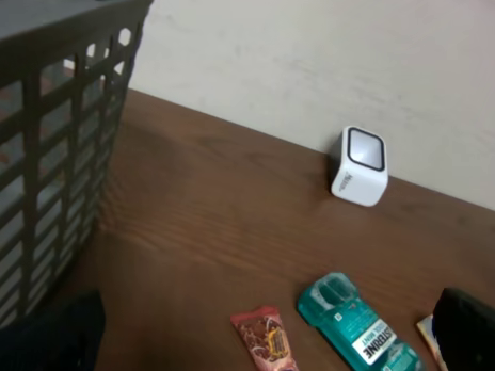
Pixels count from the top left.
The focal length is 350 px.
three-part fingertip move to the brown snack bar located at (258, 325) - 0 inches to the left, 8 inches down, 7 inches forward
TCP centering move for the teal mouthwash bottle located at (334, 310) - 3 inches to the right, 8 inches down
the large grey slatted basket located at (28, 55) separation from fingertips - 5 inches
